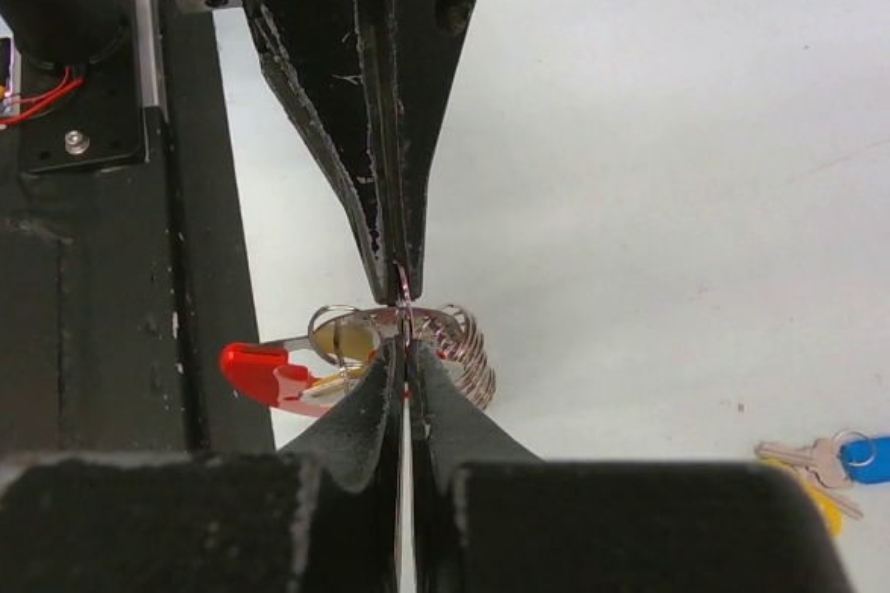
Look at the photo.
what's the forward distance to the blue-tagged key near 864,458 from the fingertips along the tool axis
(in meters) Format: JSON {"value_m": 0.041}
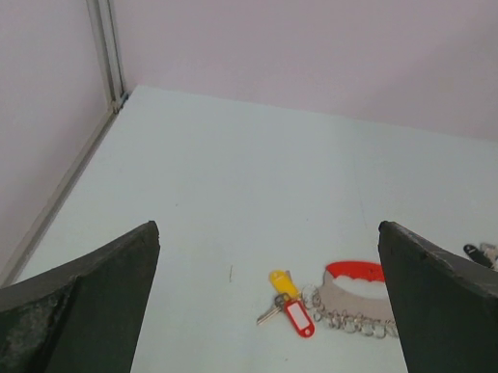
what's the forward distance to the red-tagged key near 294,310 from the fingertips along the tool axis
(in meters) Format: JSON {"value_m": 0.091}
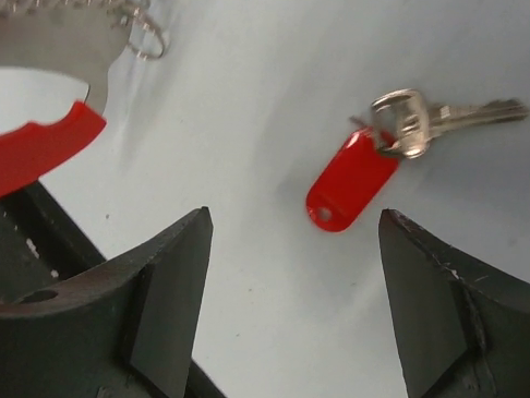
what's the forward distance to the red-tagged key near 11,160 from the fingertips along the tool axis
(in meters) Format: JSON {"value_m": 0.029}
